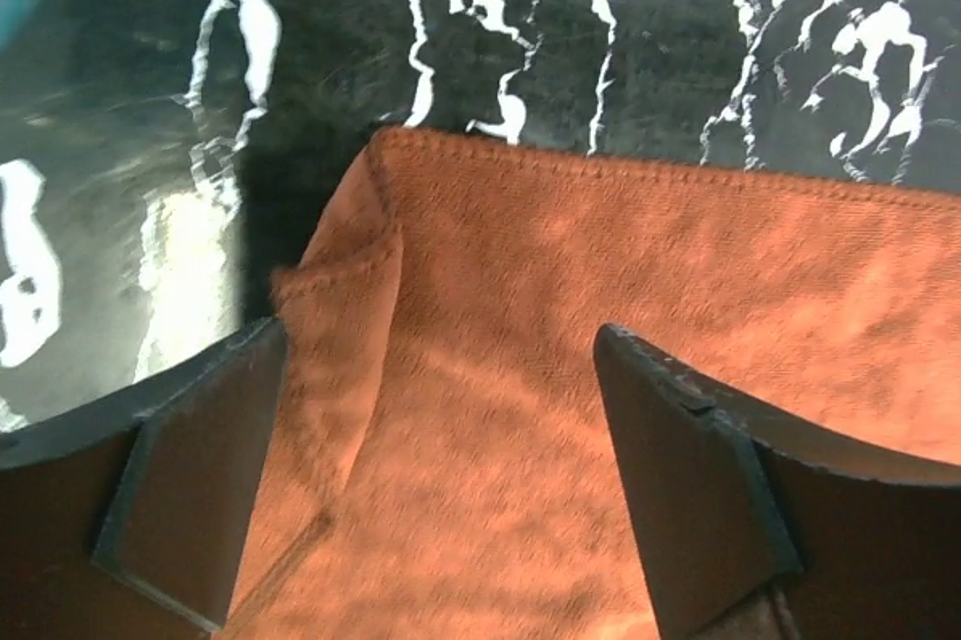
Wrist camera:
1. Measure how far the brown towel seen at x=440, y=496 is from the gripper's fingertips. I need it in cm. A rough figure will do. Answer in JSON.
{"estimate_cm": 7}
